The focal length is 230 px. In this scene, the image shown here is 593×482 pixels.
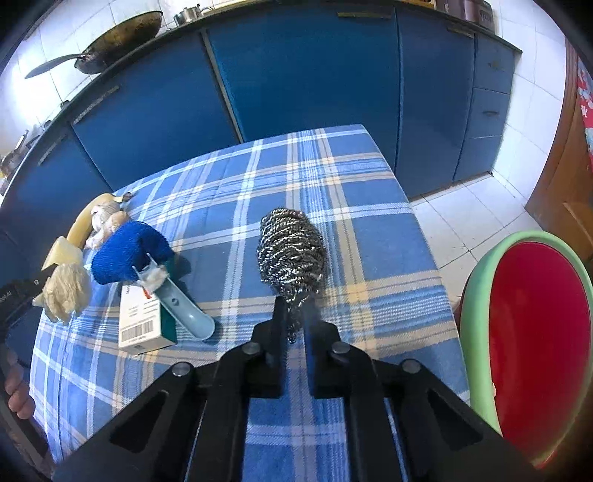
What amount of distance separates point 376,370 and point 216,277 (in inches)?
5.27

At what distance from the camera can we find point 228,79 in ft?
1.237

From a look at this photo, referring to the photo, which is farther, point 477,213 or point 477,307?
point 477,213

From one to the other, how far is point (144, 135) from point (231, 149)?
29.9cm

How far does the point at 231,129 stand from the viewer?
1.544 ft

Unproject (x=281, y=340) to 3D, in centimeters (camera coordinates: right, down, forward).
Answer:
(-0.6, 3.9, 8.8)

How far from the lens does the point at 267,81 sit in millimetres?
405

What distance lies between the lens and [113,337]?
0.148 metres

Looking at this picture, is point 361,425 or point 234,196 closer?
point 361,425

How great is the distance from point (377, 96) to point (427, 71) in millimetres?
210

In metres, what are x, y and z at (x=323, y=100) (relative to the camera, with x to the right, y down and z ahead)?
(0.069, -0.354, 0.471)

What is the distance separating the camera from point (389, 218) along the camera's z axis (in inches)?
6.64

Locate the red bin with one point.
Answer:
(537, 333)

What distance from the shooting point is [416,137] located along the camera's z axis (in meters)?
0.623

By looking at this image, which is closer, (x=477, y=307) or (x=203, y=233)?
(x=477, y=307)

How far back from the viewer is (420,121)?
577mm

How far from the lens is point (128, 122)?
1.173 ft

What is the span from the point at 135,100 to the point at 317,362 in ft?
1.859
